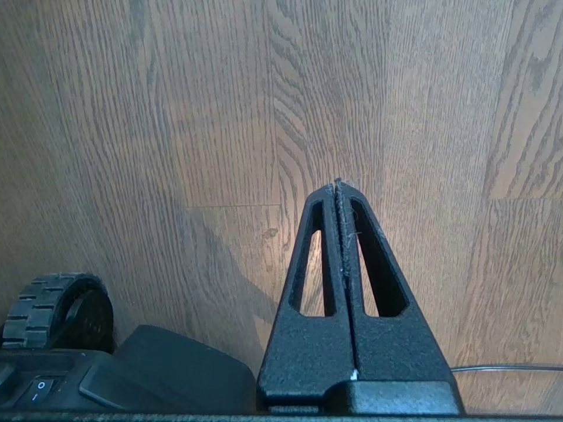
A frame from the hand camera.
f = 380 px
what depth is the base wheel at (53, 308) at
Its depth is about 444 millimetres.
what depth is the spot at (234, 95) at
Its depth is about 428 millimetres.
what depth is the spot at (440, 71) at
Its depth is about 395 millimetres.
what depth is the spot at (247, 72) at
Its depth is about 417 millimetres.
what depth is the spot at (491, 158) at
Its depth is about 425 millimetres.
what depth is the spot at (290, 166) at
Its depth is about 455 millimetres.
